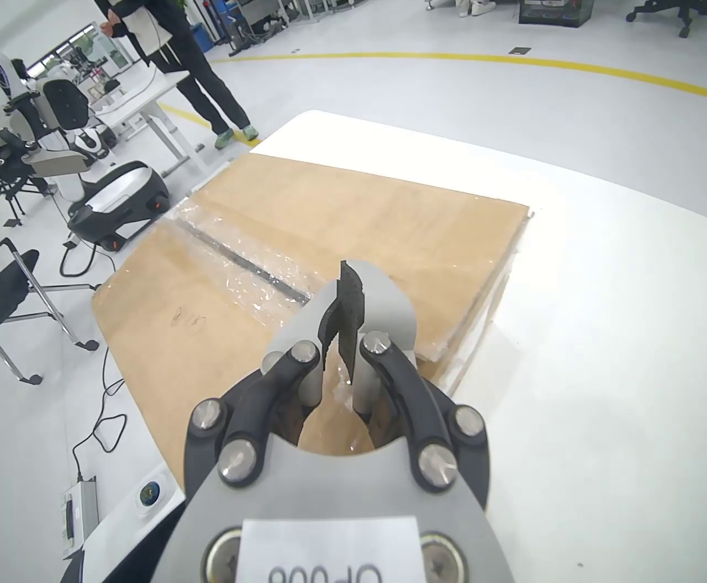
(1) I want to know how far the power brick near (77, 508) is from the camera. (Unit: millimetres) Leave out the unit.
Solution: 891
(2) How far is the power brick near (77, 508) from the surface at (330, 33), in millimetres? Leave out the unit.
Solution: 4677
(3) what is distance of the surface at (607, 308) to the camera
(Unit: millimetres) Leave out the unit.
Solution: 248
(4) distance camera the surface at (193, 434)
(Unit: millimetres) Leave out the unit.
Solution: 65
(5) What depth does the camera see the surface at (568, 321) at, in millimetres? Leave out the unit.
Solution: 256
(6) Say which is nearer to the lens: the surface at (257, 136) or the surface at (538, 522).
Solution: surface at (538, 522)
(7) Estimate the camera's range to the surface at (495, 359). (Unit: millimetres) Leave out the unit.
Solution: 262
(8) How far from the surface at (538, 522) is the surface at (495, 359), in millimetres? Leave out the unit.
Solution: 133
